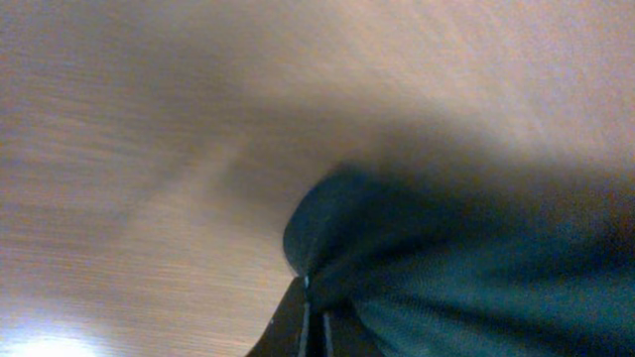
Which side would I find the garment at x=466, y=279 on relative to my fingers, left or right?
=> right
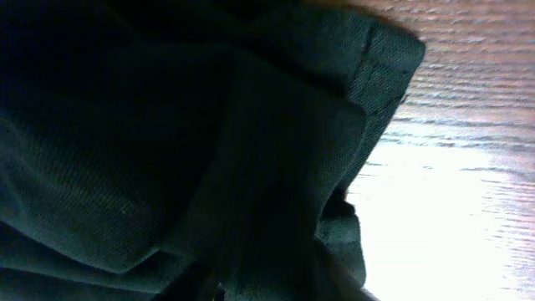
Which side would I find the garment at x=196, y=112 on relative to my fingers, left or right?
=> left
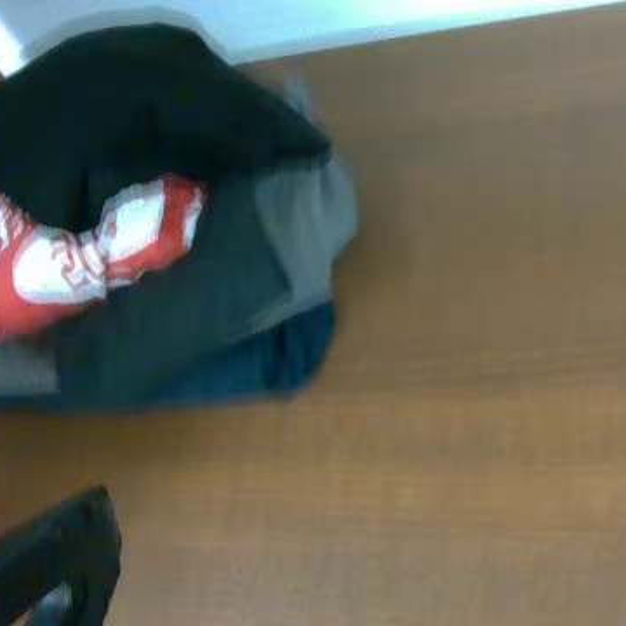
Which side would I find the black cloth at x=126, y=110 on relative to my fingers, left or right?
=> left
